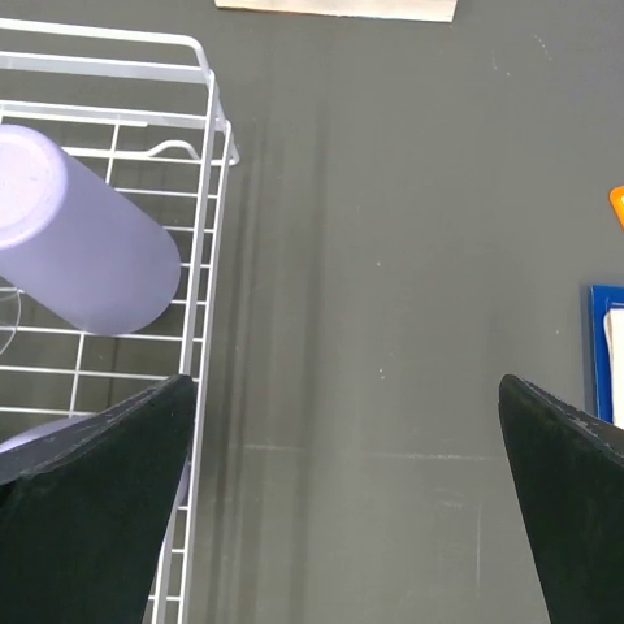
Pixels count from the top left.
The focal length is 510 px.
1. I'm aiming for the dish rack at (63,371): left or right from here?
I'm going with left.
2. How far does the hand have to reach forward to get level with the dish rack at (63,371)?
The dish rack at (63,371): 12.9 cm.
